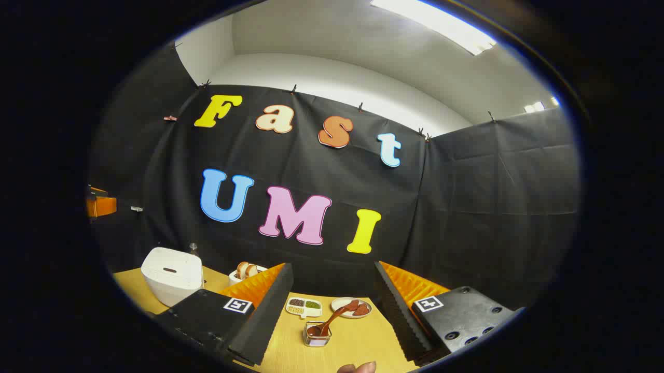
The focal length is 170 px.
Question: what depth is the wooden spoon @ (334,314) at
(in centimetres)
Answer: Around 39.7cm

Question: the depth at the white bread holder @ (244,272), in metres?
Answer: Around 0.523m

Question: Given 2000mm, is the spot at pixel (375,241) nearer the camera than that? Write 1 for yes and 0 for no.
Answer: 1

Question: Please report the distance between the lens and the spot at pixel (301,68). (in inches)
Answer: Around 45.9in

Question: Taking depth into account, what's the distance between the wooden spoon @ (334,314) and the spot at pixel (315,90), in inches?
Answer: Around 65.5in

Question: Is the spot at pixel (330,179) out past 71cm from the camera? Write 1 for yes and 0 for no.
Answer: 1

